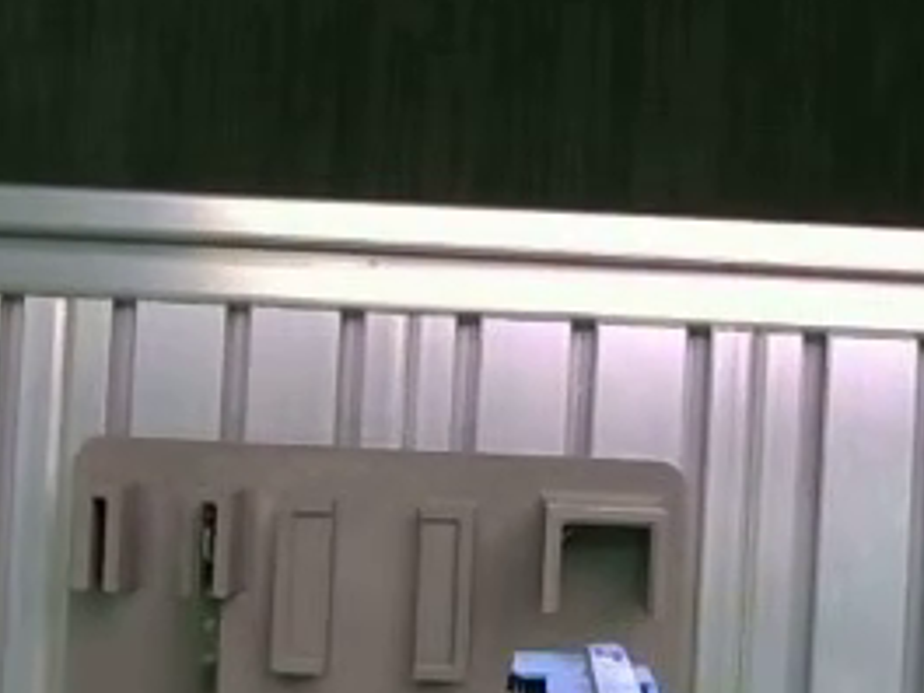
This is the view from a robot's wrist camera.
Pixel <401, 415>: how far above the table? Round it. ~0 centimetres
